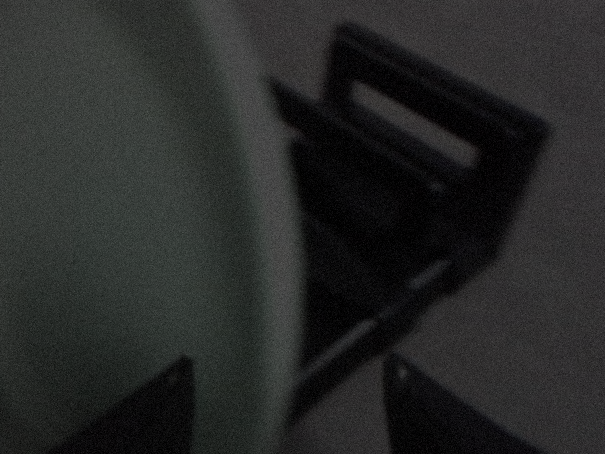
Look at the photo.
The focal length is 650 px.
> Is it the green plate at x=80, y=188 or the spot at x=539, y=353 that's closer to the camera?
The green plate at x=80, y=188
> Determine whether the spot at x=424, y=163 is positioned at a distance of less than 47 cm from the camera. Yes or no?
Yes
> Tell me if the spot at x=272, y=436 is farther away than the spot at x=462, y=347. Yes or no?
No
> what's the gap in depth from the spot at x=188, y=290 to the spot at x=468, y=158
Around 17.1 cm
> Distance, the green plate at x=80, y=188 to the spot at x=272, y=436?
Around 9.3 cm
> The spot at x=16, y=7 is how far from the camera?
Around 18.5 cm
